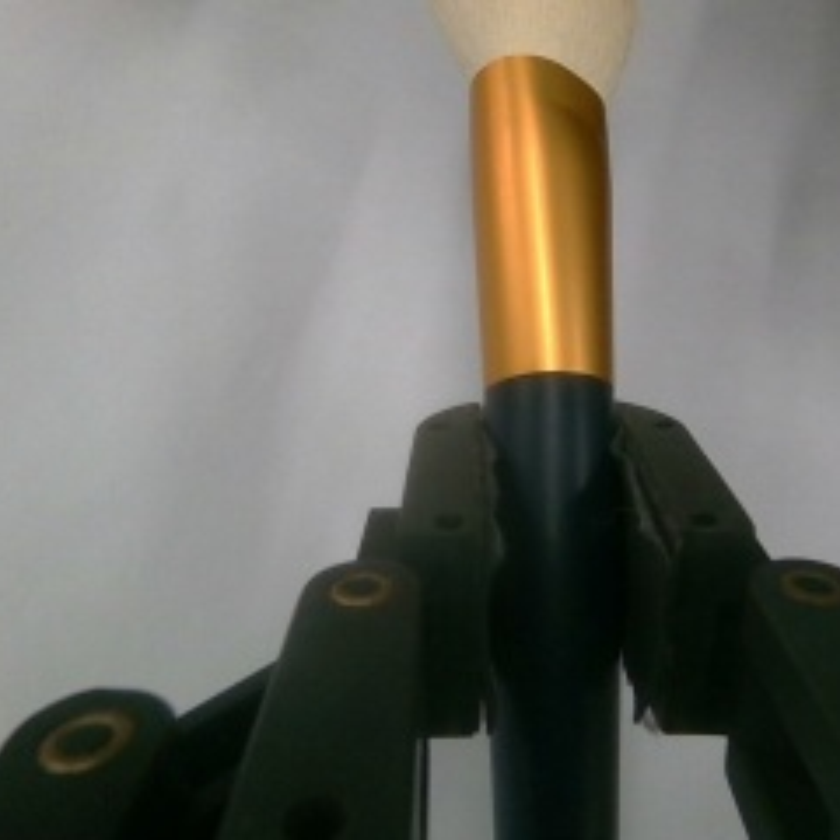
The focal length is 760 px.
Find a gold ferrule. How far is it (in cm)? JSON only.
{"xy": [540, 187], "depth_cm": 8.7}
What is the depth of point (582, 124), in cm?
8.9
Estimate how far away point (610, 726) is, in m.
0.080
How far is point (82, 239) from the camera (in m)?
0.170
